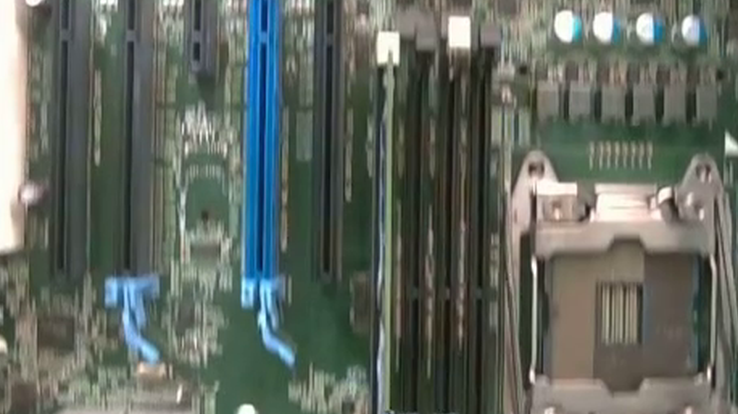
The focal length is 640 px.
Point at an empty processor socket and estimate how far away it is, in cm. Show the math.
Location: (621, 319)
Edges: (512, 310), (734, 314)
Size in pixels = √((734 - 512)² + (314 - 310)²) = 222 px
Actual size ≈ 7.4 cm
Depth = focal length × actual size / size in pixels = 640 × 7.4 / 222 = 21.3 cm
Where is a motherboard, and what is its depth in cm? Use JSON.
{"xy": [216, 207], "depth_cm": 20.4}
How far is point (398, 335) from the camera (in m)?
0.203
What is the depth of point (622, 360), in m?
0.205
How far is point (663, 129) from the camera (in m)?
0.208
